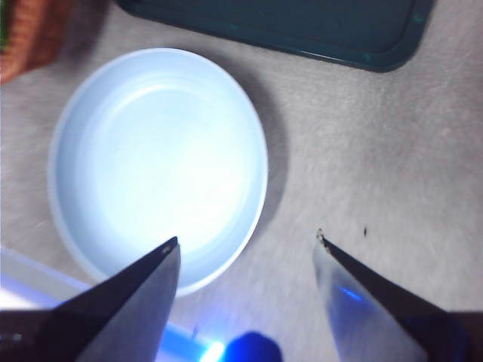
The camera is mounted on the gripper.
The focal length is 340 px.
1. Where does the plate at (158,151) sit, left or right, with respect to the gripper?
To line up with the plate at (158,151), the gripper must shift left.
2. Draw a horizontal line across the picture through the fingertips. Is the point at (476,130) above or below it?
The point at (476,130) appears above the fingertips in the picture.
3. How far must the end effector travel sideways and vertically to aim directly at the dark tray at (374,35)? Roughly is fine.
The alignment correction needed for the dark tray in the gripper frame is 92 millimeters right and 80 millimeters up.
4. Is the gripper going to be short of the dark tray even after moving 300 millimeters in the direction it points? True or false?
False
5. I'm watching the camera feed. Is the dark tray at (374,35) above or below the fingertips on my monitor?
In the picture, the dark tray at (374,35) is above the fingertips.
